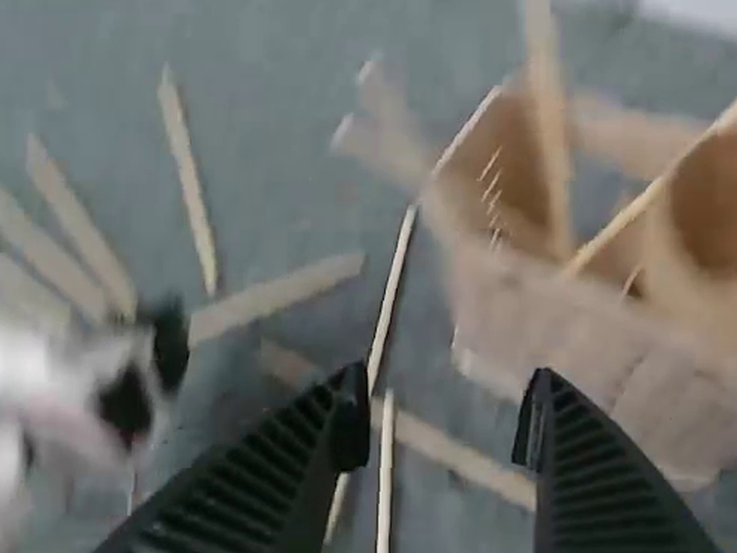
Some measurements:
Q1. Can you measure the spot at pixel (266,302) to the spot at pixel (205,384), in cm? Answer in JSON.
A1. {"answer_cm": 5.6}

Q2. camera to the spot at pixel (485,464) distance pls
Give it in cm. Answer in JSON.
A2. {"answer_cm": 33.4}

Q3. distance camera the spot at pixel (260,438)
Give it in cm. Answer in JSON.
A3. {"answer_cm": 10.2}

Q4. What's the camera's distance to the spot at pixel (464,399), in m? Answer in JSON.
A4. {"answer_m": 0.350}

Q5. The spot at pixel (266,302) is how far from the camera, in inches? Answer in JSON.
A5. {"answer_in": 15.6}

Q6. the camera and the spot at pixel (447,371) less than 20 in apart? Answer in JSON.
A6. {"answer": true}

